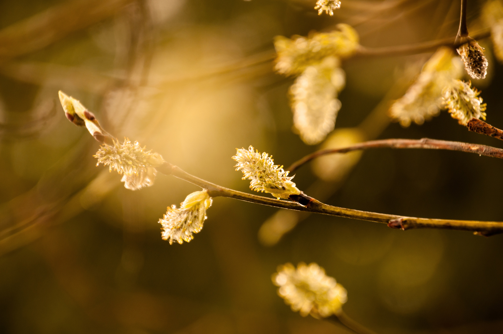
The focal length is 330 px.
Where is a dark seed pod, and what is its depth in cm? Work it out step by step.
Pixel: (474, 59)
Endpoints: (466, 43), (482, 78)
Span in pixels = √((482 - 466)² + (78 - 43)²) = 38 px
True span ≈ 1.8 cm
Distance from the camera = focal length × true span / span in pixels = 330 × 1.8 / 38 = 15.6 cm
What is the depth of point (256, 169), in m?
0.16
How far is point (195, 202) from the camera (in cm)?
16.3
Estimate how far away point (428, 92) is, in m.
0.23
